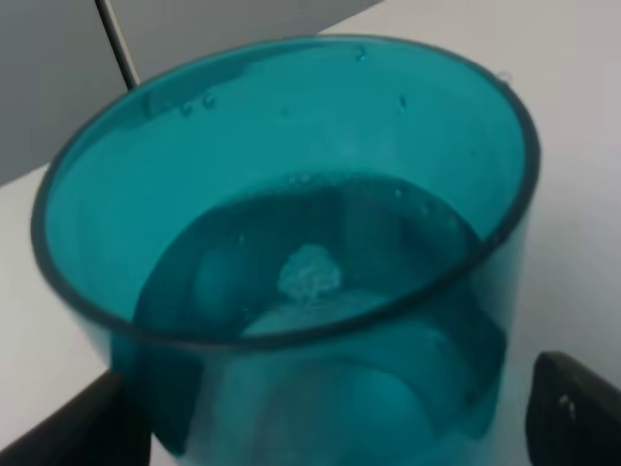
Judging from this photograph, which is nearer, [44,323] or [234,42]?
[44,323]

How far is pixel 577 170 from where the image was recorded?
234mm

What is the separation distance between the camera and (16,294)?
23.3 centimetres

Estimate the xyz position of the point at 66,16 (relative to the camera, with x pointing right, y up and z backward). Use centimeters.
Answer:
(-15.0, 13.2, -36.9)

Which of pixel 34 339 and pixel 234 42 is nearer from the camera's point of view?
pixel 34 339

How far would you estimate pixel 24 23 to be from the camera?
356 mm

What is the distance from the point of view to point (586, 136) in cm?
24.9

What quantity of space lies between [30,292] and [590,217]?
213mm

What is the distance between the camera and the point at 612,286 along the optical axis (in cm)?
19.0

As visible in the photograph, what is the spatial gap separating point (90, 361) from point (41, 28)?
247mm

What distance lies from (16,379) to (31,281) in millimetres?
48

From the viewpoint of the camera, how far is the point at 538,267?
0.663 ft

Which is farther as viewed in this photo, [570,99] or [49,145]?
[49,145]

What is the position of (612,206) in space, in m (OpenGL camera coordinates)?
(0.110, 0.009, -0.217)

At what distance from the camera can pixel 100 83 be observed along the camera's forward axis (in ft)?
1.315

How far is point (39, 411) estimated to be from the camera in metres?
0.192
